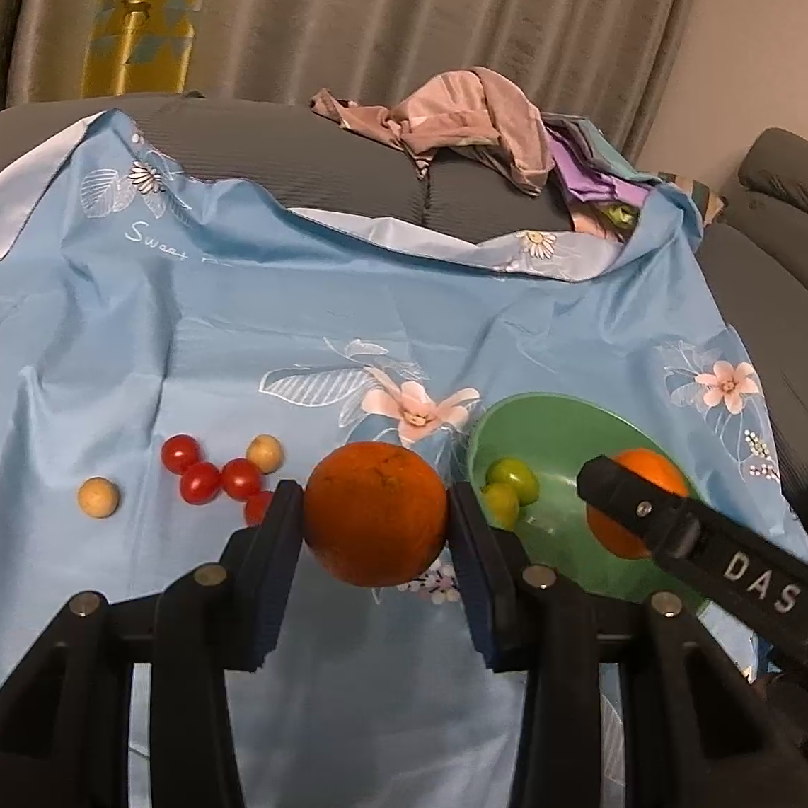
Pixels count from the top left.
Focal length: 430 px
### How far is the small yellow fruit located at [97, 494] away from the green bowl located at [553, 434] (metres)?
0.332 metres

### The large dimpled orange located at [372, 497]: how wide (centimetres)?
3.6 centimetres

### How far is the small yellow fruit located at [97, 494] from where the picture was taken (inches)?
8.6 inches

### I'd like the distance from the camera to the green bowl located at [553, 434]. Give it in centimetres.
32.8 centimetres

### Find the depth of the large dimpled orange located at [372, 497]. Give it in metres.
0.103 metres

